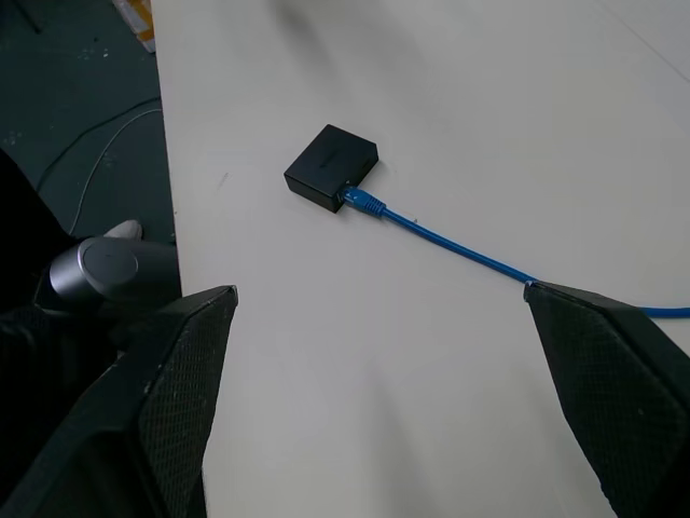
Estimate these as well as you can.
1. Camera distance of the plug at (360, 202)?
0.273 m
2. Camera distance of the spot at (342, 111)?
0.328 m
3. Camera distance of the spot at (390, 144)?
0.304 m
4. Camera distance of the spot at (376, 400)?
0.221 m
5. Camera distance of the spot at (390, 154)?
0.300 m
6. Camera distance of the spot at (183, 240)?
0.303 m
